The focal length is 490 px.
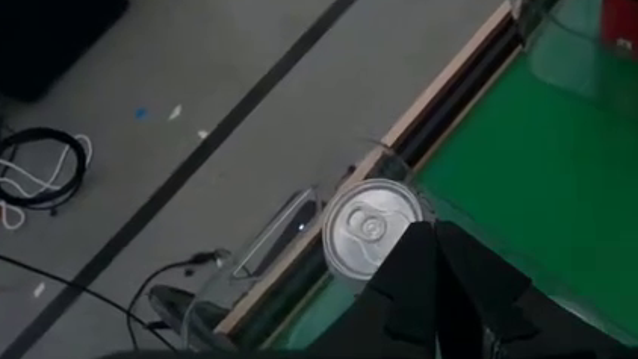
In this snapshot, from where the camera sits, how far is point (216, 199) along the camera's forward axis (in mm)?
1615

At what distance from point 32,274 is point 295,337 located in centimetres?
172.9

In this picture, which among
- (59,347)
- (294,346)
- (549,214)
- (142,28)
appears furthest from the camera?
(142,28)

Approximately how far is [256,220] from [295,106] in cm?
39.7

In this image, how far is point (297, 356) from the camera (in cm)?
3.6

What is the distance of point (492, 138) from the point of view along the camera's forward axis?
0.38 metres

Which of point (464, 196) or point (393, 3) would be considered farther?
point (393, 3)

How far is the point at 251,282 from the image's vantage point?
0.40 metres

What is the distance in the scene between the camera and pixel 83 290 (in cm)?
168.5

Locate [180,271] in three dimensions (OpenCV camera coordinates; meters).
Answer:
(-0.411, 0.277, 1.554)

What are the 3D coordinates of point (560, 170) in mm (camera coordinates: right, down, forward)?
(180, -7, 346)

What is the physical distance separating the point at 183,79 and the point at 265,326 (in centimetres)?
167.7

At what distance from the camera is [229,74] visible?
1832mm

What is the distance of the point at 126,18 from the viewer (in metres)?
2.24

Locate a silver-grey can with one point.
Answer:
[371, 227]

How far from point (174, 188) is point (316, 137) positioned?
1.718 feet

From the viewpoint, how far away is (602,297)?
30.2 cm
